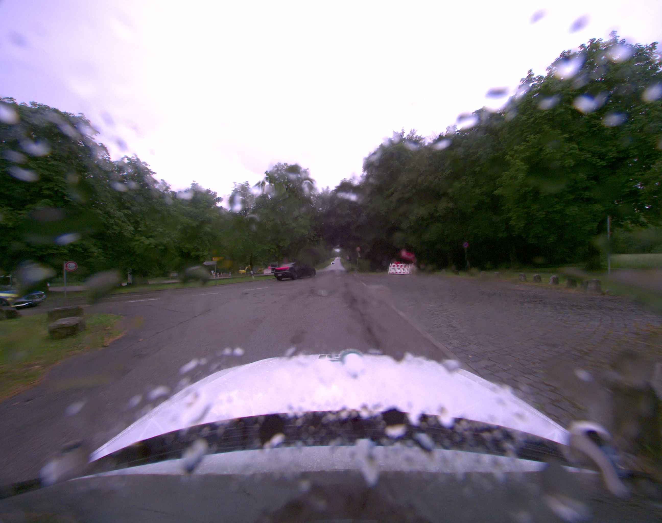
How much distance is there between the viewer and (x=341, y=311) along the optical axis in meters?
7.24

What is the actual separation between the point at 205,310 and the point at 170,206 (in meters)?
28.4

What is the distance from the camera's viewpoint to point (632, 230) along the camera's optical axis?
77.0ft

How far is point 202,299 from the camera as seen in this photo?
41.1 ft

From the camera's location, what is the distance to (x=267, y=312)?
7.67 meters

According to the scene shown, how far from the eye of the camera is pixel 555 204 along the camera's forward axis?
18744mm

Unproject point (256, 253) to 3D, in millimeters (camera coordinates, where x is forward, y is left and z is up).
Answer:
(34975, 11184, 892)

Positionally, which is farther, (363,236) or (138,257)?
(363,236)

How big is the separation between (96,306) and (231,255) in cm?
2513

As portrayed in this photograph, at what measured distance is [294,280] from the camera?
21.6m

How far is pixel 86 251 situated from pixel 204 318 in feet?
72.8

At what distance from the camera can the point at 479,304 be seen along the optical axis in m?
7.93

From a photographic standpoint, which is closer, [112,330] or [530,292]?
[112,330]

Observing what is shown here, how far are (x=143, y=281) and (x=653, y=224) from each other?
5326cm

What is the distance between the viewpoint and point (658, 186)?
47.6 feet

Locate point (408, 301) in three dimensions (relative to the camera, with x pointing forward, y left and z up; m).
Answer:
(8.69, -2.56, -1.43)

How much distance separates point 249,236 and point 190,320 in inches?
1136

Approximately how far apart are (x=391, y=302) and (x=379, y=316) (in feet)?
6.80

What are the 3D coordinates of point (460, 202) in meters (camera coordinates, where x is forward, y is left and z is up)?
(27.02, -13.58, 6.22)

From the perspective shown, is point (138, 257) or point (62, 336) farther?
point (138, 257)

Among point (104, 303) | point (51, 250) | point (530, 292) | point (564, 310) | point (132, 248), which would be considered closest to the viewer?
point (564, 310)

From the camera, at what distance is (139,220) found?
2689cm

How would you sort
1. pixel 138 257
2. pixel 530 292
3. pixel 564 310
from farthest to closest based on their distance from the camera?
pixel 138 257 → pixel 530 292 → pixel 564 310
